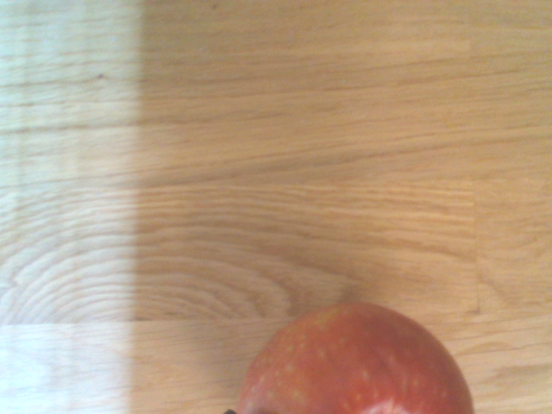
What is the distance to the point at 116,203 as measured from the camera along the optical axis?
242mm

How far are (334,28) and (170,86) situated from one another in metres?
0.081

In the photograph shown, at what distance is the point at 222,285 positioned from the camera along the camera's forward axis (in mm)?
239

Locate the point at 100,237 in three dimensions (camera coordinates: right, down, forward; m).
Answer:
(-0.081, 0.016, 0.241)

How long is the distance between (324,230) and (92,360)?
4.68 inches

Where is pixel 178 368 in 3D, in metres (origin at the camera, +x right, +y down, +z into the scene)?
(-0.044, 0.074, 0.232)

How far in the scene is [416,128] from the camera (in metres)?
0.244

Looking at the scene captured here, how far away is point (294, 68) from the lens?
246mm

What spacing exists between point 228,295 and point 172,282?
0.026 metres

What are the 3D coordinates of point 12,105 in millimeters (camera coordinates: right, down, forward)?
(-122, -45, 244)

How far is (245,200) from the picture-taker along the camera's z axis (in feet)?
0.793

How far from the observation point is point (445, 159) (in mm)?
243

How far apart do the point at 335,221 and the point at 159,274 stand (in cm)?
8.4

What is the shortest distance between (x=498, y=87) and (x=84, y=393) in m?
0.232

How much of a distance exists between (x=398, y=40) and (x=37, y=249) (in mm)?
192

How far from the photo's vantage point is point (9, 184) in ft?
0.794

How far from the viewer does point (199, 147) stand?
0.798 ft

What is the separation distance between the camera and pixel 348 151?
0.243m
